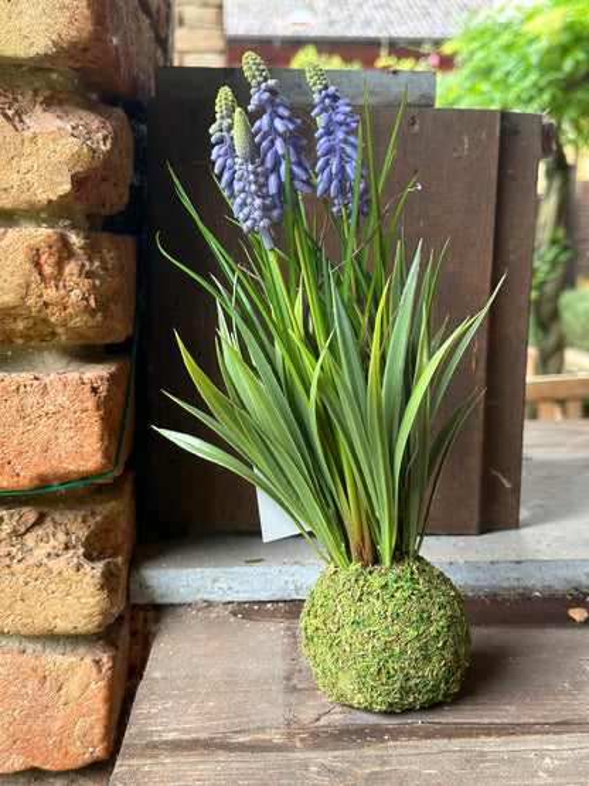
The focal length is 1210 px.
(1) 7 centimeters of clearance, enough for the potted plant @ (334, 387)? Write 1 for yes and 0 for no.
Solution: 0
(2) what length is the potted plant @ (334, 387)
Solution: 36.1 centimeters
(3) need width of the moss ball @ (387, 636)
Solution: 9.1 centimeters
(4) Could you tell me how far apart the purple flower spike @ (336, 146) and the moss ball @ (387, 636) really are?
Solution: 25.8 centimeters
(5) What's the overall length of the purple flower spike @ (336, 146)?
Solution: 8.7 centimeters
